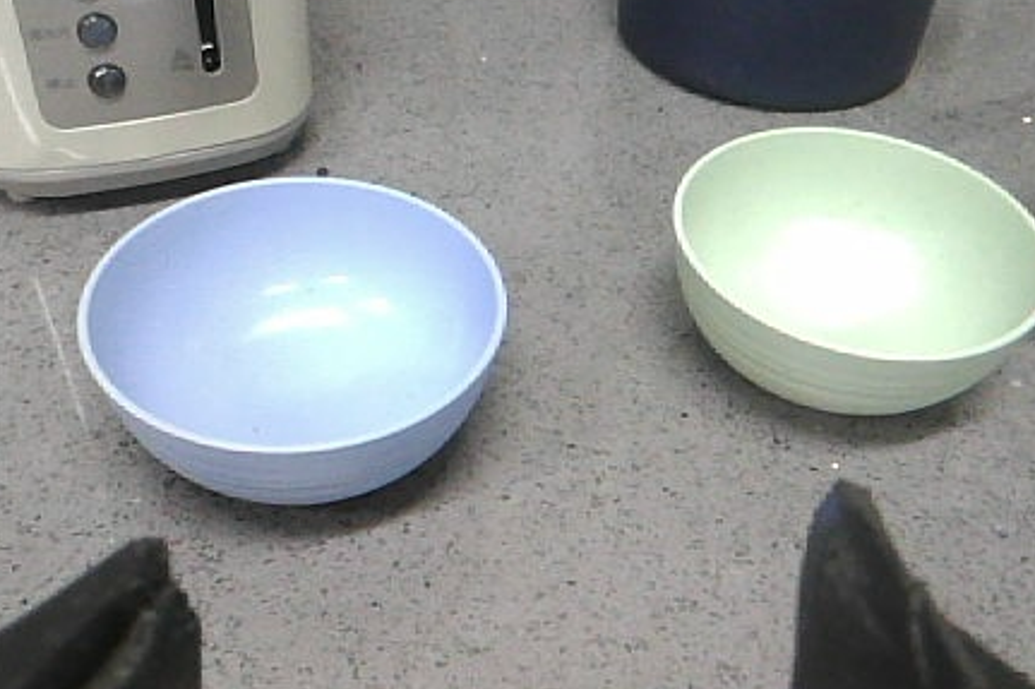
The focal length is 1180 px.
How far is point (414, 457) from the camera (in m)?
0.362
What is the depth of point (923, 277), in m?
0.464
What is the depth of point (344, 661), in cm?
34.8
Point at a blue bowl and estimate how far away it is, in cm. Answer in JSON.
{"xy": [289, 337], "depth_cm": 42.9}
